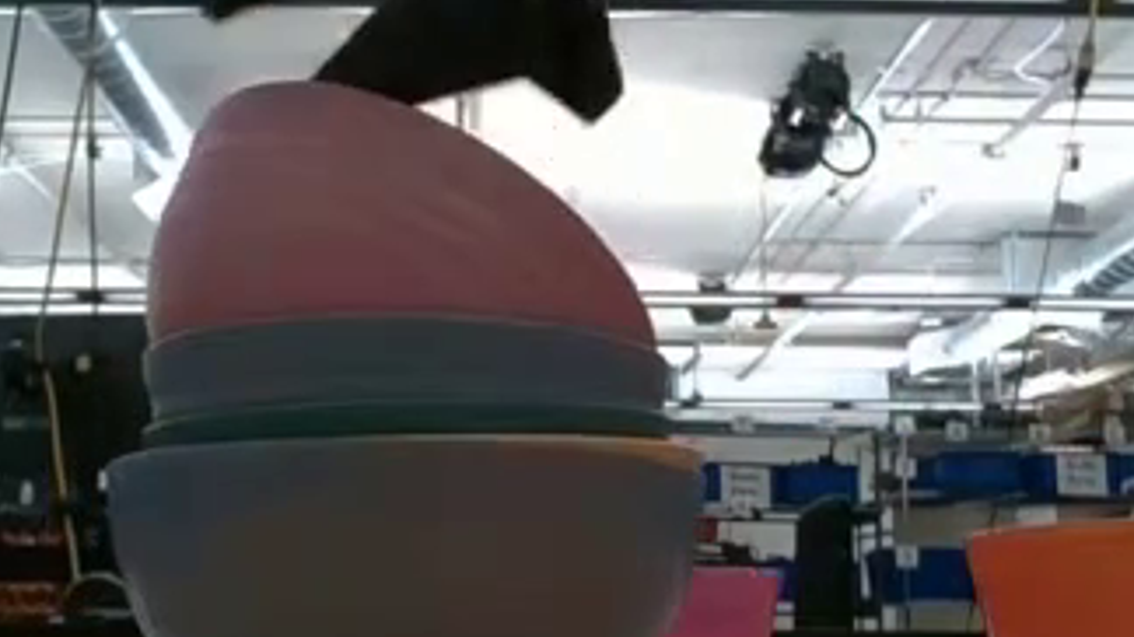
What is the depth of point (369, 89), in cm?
32.1
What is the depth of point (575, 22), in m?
0.358
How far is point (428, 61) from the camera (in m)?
0.323
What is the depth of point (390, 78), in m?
0.322
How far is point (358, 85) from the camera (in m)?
0.322
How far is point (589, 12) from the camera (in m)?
0.348
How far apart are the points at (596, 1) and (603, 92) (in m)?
0.027
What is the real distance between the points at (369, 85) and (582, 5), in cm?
7.6
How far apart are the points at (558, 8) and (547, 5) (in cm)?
0.4
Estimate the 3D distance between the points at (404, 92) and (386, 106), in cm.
0.7
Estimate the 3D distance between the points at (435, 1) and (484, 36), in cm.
2.1
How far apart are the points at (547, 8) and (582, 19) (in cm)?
1.4
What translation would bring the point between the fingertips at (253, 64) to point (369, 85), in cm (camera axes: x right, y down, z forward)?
2.9, -0.1, 1.9
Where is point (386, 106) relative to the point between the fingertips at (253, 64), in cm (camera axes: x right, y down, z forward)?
3.3, 0.3, 2.4
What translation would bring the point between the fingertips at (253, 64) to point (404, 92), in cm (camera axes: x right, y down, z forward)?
3.8, 0.0, 2.2
